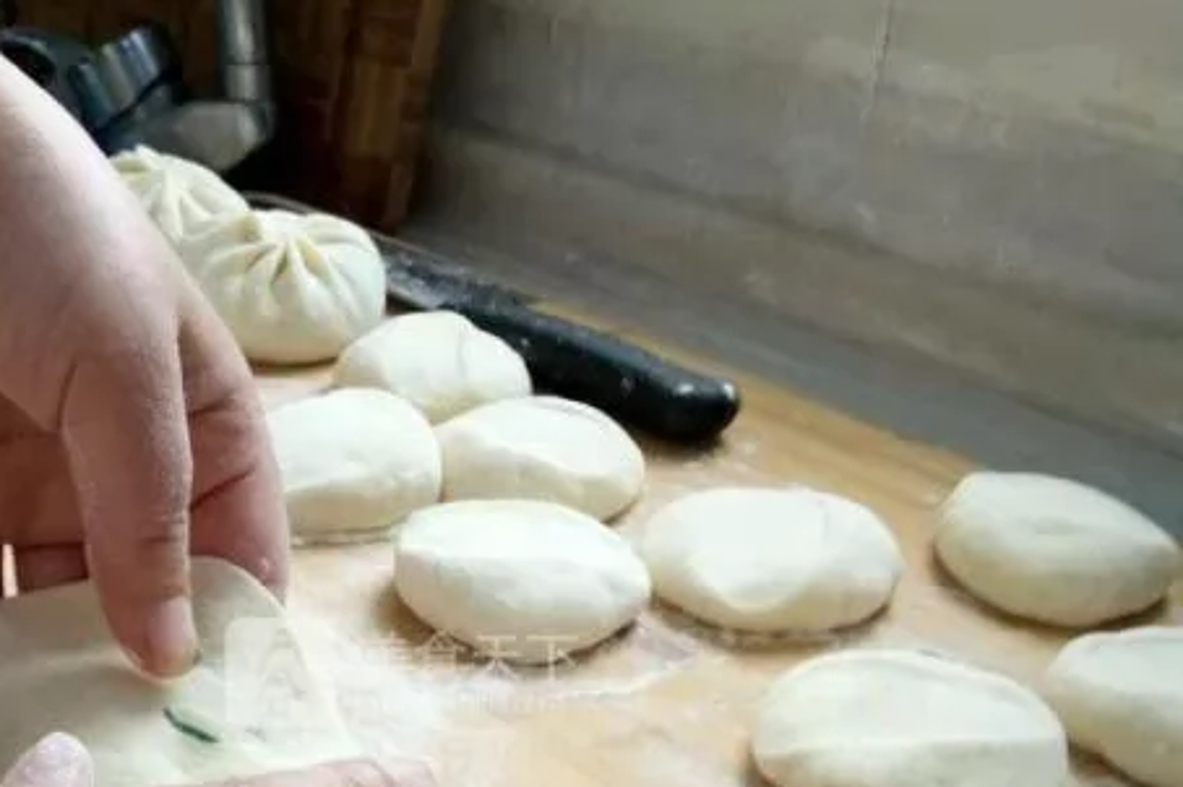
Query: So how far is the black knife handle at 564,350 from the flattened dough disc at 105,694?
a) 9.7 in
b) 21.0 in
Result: a
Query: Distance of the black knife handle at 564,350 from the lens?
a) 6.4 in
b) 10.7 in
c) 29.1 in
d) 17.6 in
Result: c
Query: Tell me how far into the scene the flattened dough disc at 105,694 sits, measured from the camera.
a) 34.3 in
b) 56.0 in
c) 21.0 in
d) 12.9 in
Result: c
